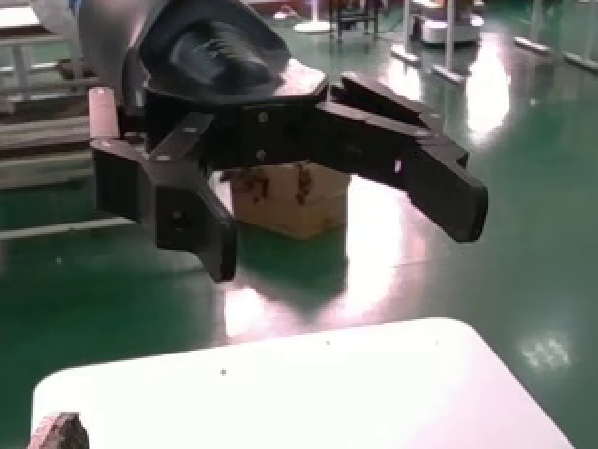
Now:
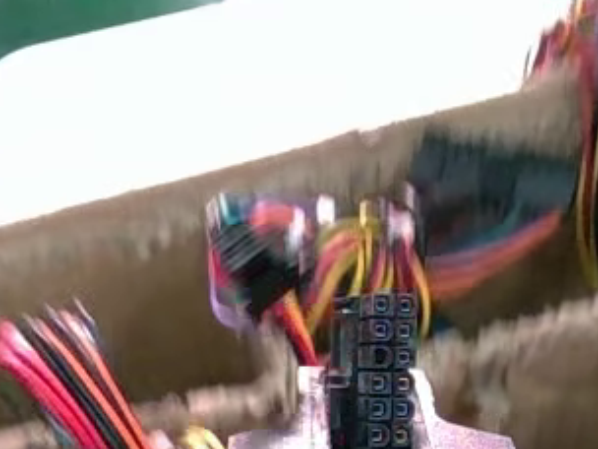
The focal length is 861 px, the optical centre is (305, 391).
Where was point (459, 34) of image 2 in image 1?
[428, 387]
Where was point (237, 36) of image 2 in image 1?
[246, 373]
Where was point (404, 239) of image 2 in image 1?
out of view
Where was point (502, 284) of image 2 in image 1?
out of view
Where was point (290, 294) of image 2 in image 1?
out of view
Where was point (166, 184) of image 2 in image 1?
out of view
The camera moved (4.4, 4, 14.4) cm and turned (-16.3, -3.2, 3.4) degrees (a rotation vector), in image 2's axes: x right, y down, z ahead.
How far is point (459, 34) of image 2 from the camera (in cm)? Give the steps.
Same point in image 1: (428, 387)
Lens distortion: small
Without the rotation = (428, 387) rotated by (16.3, 3.2, -3.4) degrees = (476, 124)
Disparity in y = 124 - 34 = 90 px
Pixels from centre = 124 - 391 = -267 px
Depth = (focal length · move down - pixels from centre · move ahead) / disparity = (861 · 4 - (-267) · 14.4) / 90 = (3444 - (-3844.8)) / 90 = 7288.8 / 90 = 81.0 cm
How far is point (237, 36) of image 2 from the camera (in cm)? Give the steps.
Same point in image 1: (246, 373)
Lens distortion: small
Without the rotation = (246, 373) rotated by (16.3, 3.2, -3.4) degrees = (284, 122)
Disparity in y = 122 - 36 = 86 px
Pixels from centre = 122 - 391 = -269 px
Depth = (focal length · move down - pixels from centre · move ahead) / disparity = (861 · 4 - (-269) · 14.4) / 86 = (3444 - (-3873.6)) / 86 = 7317.6 / 86 = 85.1 cm
